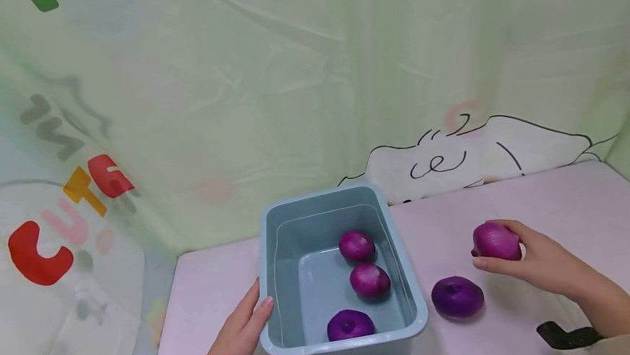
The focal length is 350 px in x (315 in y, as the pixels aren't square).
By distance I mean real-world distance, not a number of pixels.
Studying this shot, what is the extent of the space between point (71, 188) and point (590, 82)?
3.016 ft

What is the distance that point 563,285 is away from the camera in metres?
0.41

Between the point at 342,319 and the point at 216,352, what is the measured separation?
21.6cm

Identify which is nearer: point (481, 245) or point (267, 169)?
point (481, 245)

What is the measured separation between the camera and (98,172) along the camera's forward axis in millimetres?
654

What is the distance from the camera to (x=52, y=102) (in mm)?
560

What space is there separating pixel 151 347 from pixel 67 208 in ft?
1.13

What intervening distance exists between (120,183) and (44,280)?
26.3 cm

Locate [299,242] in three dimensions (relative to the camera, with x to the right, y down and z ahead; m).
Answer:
(-0.034, 0.156, 0.740)

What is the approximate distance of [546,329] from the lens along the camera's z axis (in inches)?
17.72

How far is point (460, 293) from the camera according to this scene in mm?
554

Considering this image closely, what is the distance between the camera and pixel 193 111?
580mm

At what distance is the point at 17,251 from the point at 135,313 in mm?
260

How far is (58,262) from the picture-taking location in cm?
50.4

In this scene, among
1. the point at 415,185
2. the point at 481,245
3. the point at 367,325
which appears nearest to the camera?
the point at 481,245

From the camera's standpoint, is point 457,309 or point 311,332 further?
point 311,332

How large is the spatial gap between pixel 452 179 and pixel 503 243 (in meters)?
0.33

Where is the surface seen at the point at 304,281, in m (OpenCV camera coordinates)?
(-0.022, 0.237, 0.696)

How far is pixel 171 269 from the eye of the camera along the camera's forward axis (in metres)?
0.81

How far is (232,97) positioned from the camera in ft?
1.85

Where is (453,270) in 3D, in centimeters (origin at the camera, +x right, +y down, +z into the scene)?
(26.2, 19.5, 65.0)

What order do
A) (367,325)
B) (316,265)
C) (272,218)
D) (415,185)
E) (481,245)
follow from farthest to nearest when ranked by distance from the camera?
(415,185)
(316,265)
(272,218)
(367,325)
(481,245)

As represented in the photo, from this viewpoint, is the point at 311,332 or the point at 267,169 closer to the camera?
the point at 311,332
